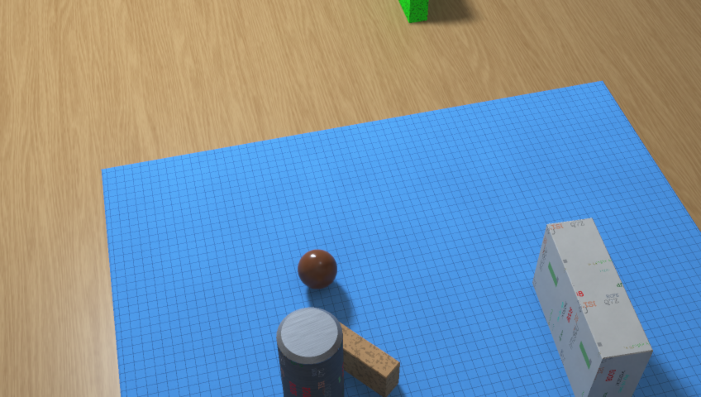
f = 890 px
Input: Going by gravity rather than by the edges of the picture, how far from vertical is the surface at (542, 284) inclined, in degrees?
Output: 0
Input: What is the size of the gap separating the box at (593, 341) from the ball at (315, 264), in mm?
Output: 197
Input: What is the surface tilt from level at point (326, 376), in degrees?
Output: 90
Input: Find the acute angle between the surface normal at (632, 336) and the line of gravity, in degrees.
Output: 0
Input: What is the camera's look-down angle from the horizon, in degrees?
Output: 49
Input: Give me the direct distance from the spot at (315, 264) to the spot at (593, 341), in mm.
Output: 274
